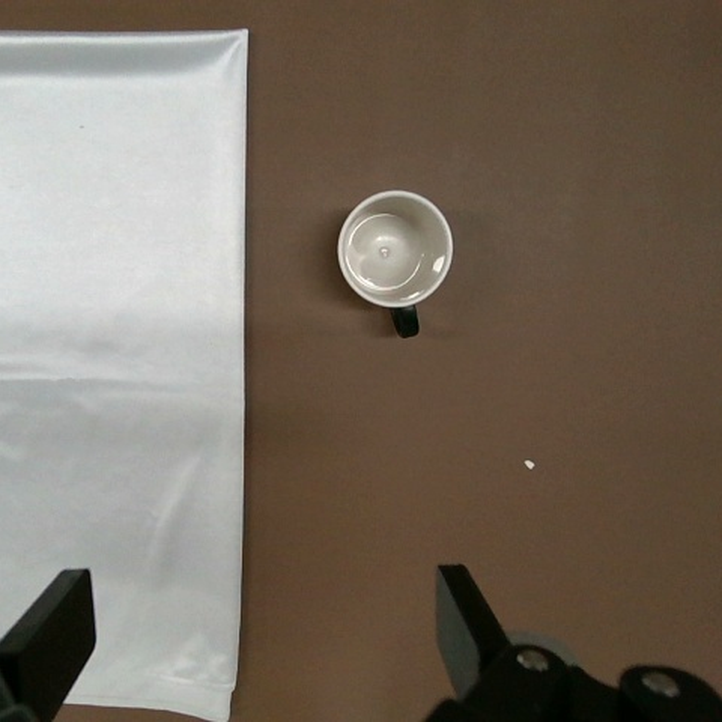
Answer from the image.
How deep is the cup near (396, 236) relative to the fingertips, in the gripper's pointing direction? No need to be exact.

approximately 0.41 m

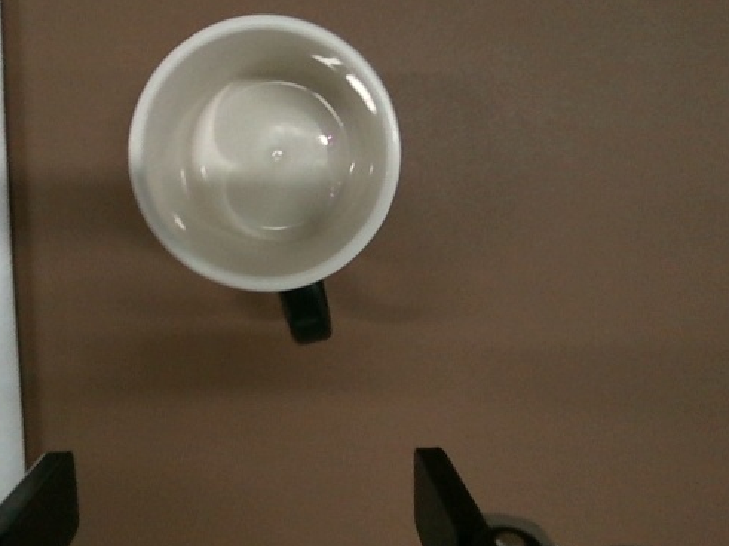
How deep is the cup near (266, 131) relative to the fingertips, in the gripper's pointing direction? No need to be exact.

approximately 0.13 m

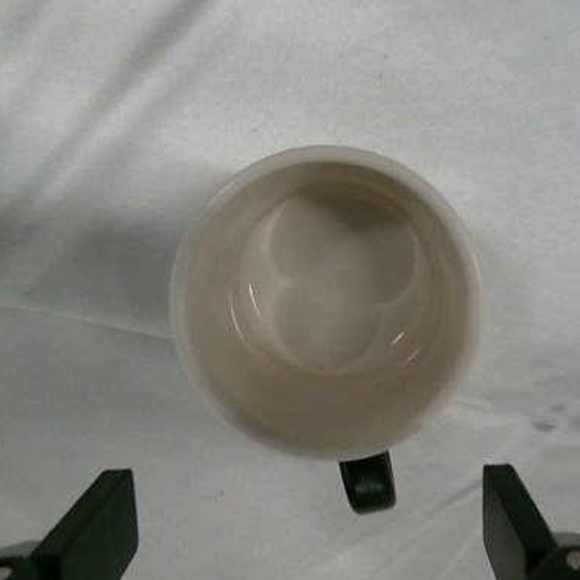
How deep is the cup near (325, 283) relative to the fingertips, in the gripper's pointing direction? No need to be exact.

approximately 0.09 m

